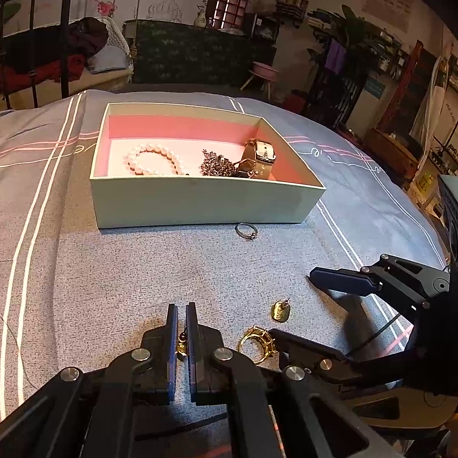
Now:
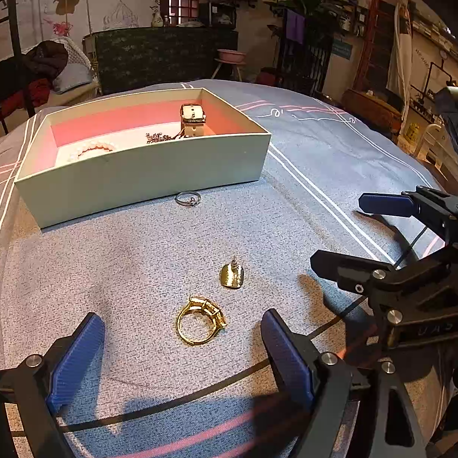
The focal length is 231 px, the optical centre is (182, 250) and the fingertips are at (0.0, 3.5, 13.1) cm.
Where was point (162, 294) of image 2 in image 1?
[229, 320]
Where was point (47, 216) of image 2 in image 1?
[113, 219]
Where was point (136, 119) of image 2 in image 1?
[194, 132]
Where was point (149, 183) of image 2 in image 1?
[219, 211]
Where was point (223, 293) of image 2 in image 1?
[272, 325]
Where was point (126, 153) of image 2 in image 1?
[210, 181]
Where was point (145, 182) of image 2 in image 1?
[216, 210]
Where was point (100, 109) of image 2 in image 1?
[161, 112]
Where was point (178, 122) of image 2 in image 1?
[234, 146]
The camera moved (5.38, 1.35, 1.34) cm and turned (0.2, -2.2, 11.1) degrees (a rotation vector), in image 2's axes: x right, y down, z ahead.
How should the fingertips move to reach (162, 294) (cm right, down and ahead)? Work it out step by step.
Match in image 1: (229, 320)
Lens distortion: small
Without the rotation = (229, 320) rotated by (-0.2, 2.2, -11.1) degrees = (251, 310)
Parallax in x = 251 - 162 = 89 px
Pixels from centre = 251 - 182 = 69 px
Depth = (focal length × move right - pixels from centre × move ahead) / parallax = (231 × 5.38 - 69 × 1.34) / 89 = (1242.78 - 92.46) / 89 = 1150.32 / 89 = 12.9 cm
Right of the camera = (x - centre x) × depth / focal length = (162 - 182) × 12.9 / 231 = -1.1 cm
Down from the camera = (y - centre y) × depth / focal length = (294 - 250) × 12.9 / 231 = 2.5 cm
Offset = (right, down, depth) - fingertips = (-1.1, 2.5, 12.9) - (0.0, 3.5, 13.1) = (-1.1, -1.0, -0.2) cm
Between the fingers? maybe
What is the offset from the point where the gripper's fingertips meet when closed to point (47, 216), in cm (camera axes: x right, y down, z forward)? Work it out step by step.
Match in image 1: (113, 219)
Lens distortion: too large to triangulate
Depth by eye ≈ 15.4 cm
Right of the camera ≈ -10.3 cm
Down from the camera ≈ -2.6 cm
Offset = (right, down, depth) - fingertips = (-10.3, -2.6, 15.4) - (0.0, 3.5, 13.1) = (-10.3, -6.1, 2.3) cm
Between the fingers? no
